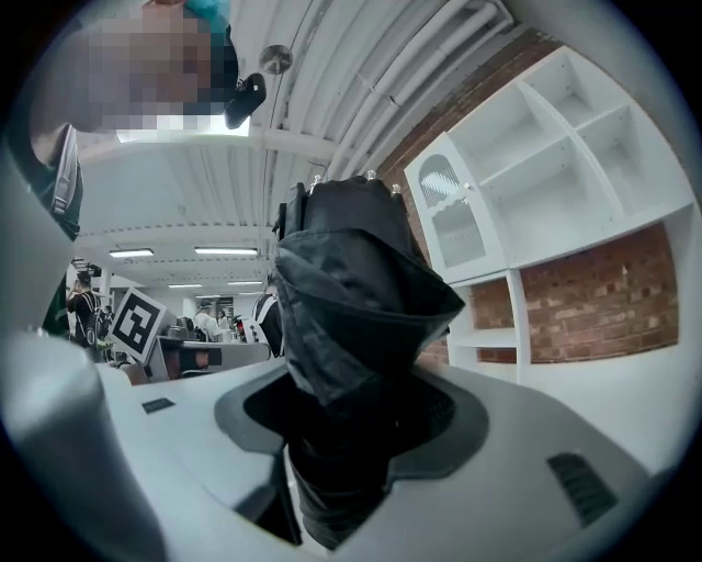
Say the depth of the point at (x=250, y=205). Give it in feet. Format: JSON Answer: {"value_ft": 7.0}
Estimate how far from the lens the point at (x=411, y=136) is. Give it in feet. Format: JSON Answer: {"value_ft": 3.4}
Find the depth of the point at (x=250, y=186). Give it in feet. Format: JSON Answer: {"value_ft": 5.8}
Can you tell how far the point at (x=461, y=250) is from the camera (feet)? Format: JSON Answer: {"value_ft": 1.9}
Which is closest to the camera between the point at (x=235, y=170) and the point at (x=389, y=152)? Format: JSON Answer: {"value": "point at (x=389, y=152)"}
Range to the point at (x=352, y=166) (feet)? Format: JSON Answer: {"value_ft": 4.4}
In the actual world, the point at (x=235, y=170) is how far from the point at (x=250, y=205) (feet)? Format: JSON Answer: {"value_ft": 2.3}
